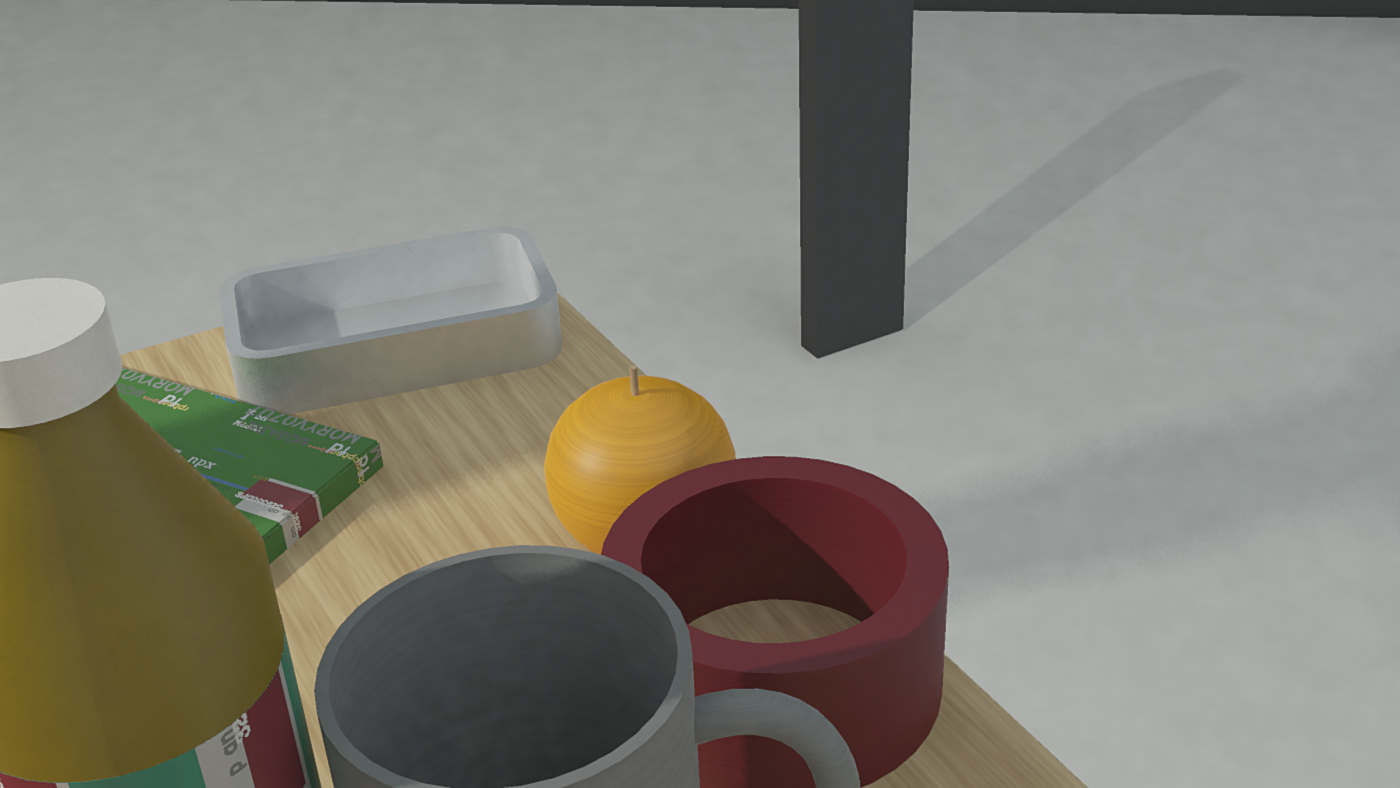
Input: Point 920,186 is how far from the camera?
Output: 2.63 metres
Input: Which has the larger distance to the camera, point 882,113 or the tray at 387,302?
Output: point 882,113
Input: Point 1231,349 to the tray at 387,302, how far?
Output: 1.70 metres
Input: Report the depth value at point 293,207.
Output: 2.66 metres
Input: Guess how far point 1231,349 is from the lens.
Output: 2.16 metres
Input: How far is point 195,317 from where the picture was taken?
Output: 2.35 metres
Input: In this picture, how far from the camera is point 894,389?
Output: 2.11 metres
Input: need distance point 894,389 to point 195,317
Output: 1.04 metres
